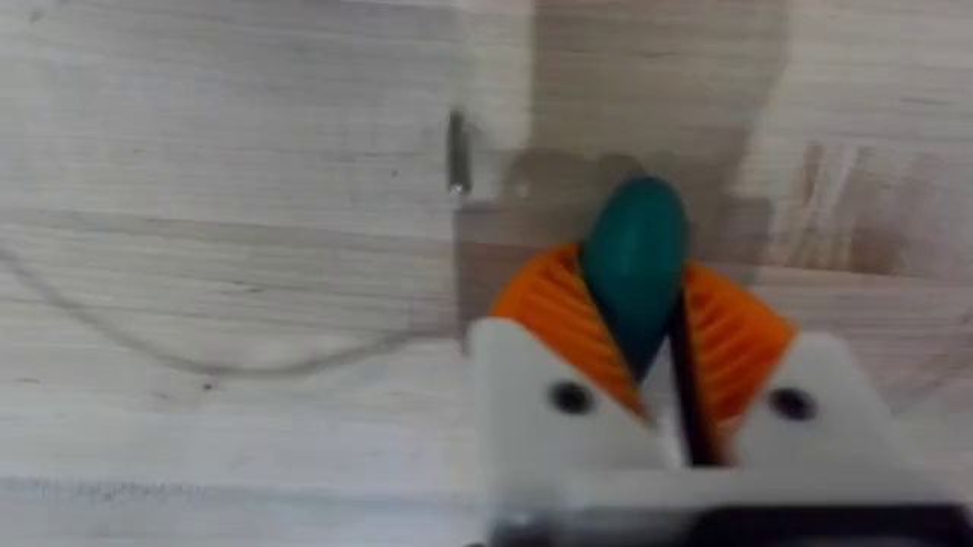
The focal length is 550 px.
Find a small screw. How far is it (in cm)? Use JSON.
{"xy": [455, 152], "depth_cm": 17.2}
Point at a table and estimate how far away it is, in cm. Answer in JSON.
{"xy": [228, 181], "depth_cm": 17.4}
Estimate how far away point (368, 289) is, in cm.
19.2
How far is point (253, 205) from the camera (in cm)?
17.8
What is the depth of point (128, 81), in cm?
16.1
